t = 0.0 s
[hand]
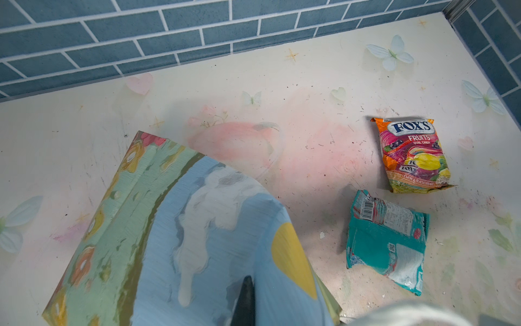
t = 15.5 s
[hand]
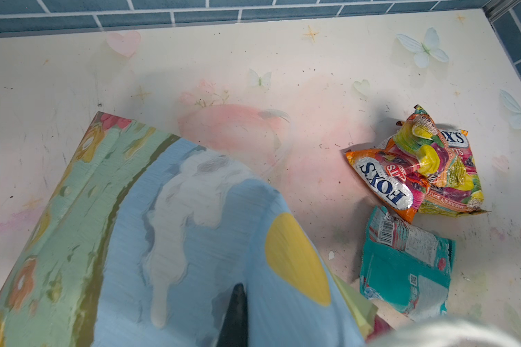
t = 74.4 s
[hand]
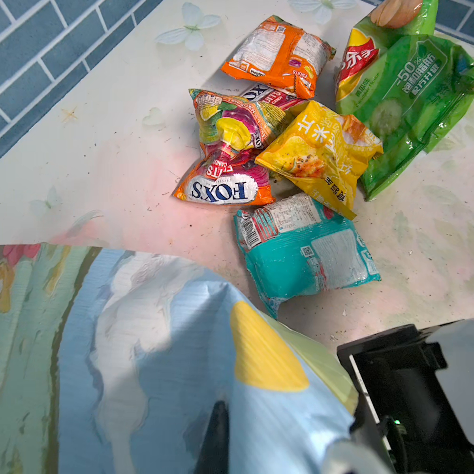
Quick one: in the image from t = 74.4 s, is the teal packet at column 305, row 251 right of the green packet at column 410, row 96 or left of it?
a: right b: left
b: left
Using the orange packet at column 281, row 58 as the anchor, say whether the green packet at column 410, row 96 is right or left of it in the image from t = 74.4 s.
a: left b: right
b: right
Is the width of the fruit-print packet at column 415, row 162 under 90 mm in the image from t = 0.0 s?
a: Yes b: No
b: No
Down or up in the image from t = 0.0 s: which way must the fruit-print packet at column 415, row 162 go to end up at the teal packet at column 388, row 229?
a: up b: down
b: down
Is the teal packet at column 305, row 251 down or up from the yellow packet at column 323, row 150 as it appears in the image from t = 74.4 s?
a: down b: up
a: down
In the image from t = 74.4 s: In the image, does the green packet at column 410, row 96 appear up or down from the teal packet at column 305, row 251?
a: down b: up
b: up
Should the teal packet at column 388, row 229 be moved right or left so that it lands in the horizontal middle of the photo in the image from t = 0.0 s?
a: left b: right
a: left
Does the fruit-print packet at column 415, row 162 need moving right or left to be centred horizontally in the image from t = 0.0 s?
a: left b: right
a: left
